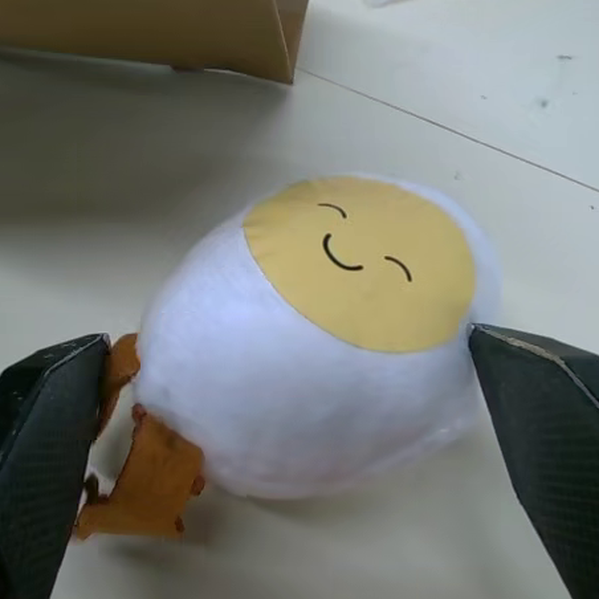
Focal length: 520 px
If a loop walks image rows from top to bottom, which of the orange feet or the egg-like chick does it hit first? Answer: The egg-like chick.
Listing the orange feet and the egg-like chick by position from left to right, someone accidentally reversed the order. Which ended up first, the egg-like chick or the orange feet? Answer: The egg-like chick.
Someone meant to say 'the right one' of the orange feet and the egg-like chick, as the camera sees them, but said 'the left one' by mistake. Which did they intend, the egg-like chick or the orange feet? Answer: The egg-like chick.
